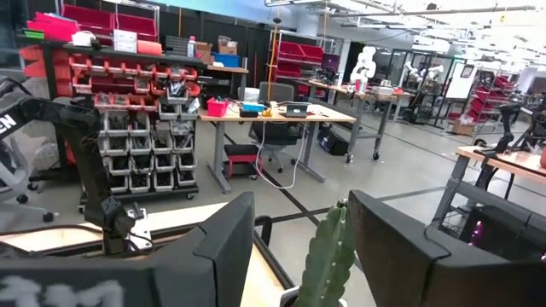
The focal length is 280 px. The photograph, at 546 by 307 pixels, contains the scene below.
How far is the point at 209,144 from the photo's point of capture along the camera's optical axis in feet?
12.537

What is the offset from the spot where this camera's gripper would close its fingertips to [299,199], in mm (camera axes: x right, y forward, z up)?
(249, 2671, -426)

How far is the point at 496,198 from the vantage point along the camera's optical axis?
6.925ft

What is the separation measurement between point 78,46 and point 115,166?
88.6 cm

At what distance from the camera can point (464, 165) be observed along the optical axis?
2323mm

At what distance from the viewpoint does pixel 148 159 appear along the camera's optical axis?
2.251 m

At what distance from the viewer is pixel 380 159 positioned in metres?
4.177

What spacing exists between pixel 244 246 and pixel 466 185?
2.787 meters

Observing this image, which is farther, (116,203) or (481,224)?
(481,224)

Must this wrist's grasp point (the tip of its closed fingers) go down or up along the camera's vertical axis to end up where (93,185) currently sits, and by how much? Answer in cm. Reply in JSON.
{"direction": "down", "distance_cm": 4.8}

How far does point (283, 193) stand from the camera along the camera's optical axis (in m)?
2.851

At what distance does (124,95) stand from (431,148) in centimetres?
491.2

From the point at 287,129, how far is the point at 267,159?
1.901ft

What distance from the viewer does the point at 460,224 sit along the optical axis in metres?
2.511

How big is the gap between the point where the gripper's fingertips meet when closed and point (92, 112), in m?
0.566

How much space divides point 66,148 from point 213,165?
4.398 ft

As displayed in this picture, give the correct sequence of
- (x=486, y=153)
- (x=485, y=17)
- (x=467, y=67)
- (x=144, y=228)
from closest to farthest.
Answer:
(x=144, y=228) → (x=486, y=153) → (x=485, y=17) → (x=467, y=67)

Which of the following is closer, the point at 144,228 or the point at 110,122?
the point at 144,228

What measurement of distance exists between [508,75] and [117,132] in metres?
6.269

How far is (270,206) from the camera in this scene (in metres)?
2.573

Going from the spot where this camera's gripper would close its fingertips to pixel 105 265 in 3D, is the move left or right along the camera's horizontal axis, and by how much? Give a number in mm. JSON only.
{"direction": "left", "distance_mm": 32}

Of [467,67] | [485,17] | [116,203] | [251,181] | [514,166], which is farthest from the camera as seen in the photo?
[467,67]

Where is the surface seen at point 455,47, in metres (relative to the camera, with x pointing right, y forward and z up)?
(3.500, 5.251, 2.073)

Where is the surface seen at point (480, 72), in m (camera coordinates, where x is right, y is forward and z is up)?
(3.857, 5.092, 1.549)

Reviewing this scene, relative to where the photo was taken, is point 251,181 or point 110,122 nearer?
point 110,122

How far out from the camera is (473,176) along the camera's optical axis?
257.1 centimetres

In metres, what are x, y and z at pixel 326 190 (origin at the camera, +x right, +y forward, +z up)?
(0.570, 3.012, -0.388)
